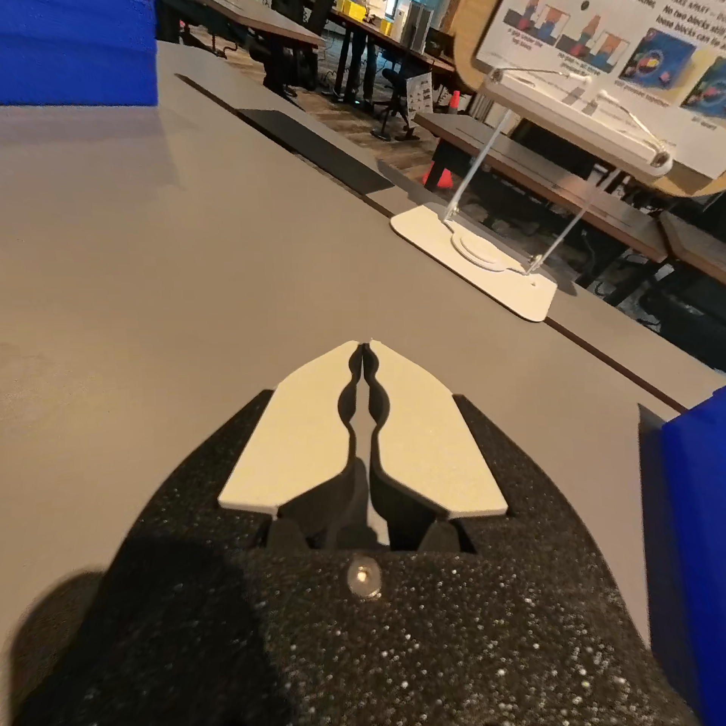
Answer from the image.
Looking at this photo, what's the depth of pixel column 151, row 363?
a) 4.8 centimeters b) 17.8 centimeters c) 9.3 centimeters
b

Looking at this photo, what's the depth of pixel column 466, row 484?
a) 17.7 centimeters b) 10.9 centimeters c) 6.7 centimeters d) 4.1 centimeters
c

Looking at this photo, what's the depth of pixel column 81, row 594?
a) 21.2 centimeters b) 11.4 centimeters c) 39.5 centimeters
b

Looking at this photo, what's the depth of pixel column 420, row 284?
a) 65.2 centimeters b) 32.7 centimeters
b

Looking at this photo, what's the depth of pixel column 593, row 242?
a) 132.2 centimeters b) 370.7 centimeters c) 221.4 centimeters d) 620.6 centimeters
a

Looking at this photo, what's the depth of pixel column 22, row 75?
a) 47.4 centimeters b) 28.2 centimeters
b

How far away from the viewer does pixel column 487, row 455 sit?
a) 7.3 centimeters b) 4.4 centimeters
a

